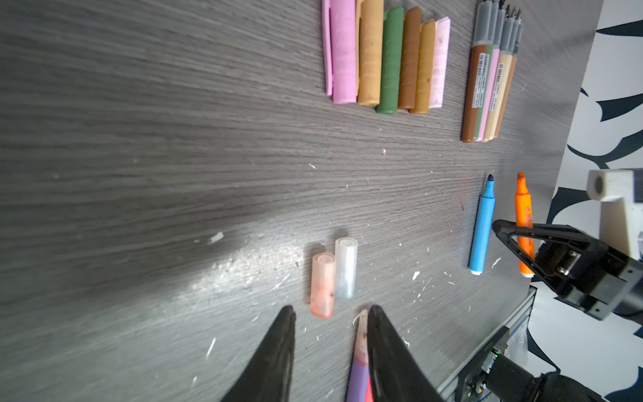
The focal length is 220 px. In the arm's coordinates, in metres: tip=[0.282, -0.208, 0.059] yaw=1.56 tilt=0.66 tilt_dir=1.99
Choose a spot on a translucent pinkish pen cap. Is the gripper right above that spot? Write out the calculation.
Translucent pinkish pen cap: pixel (325, 261)
Going straight down, the gripper lands at: (279, 268)
Error right in the image ~ 0.025 m
Error up in the image ~ 0.001 m
Image right, in the arm's axes = (cos(yaw), sin(yaw)) = (cos(1.56), sin(1.56)) = (0.011, 1.000)
Image up, in the arm's axes = (-sin(yaw), cos(yaw)) = (-1.000, 0.011)
Move = error right * image right + error up * image up = 0.025 * (0.011, 1.000) + 0.001 * (-1.000, 0.011) = (-0.001, 0.025) m
Target = tip + move = (0.282, -0.208) + (-0.001, 0.025) = (0.281, -0.183) m
Length of the move = sqrt((-0.001)**2 + 0.025**2) = 0.025 m
Lined up (within 0.02 m)? 0.025 >= 0.02, so no
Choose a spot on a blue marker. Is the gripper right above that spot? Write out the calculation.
Blue marker: pixel (487, 201)
Going straight down, the gripper lands at: (279, 268)
Error right in the image ~ 0.260 m
Error up in the image ~ 0.003 m
Image right, in the arm's axes = (cos(yaw), sin(yaw)) = (cos(1.56), sin(1.56)) = (0.011, 1.000)
Image up, in the arm's axes = (-sin(yaw), cos(yaw)) = (-1.000, 0.011)
Move = error right * image right + error up * image up = 0.260 * (0.011, 1.000) + 0.003 * (-1.000, 0.011) = (0.000, 0.260) m
Target = tip + move = (0.282, -0.208) + (0.000, 0.260) = (0.282, 0.052) m
Length of the move = sqrt(0.000**2 + 0.260**2) = 0.260 m
Lined up (within 0.02 m)? 0.260 >= 0.02, so no
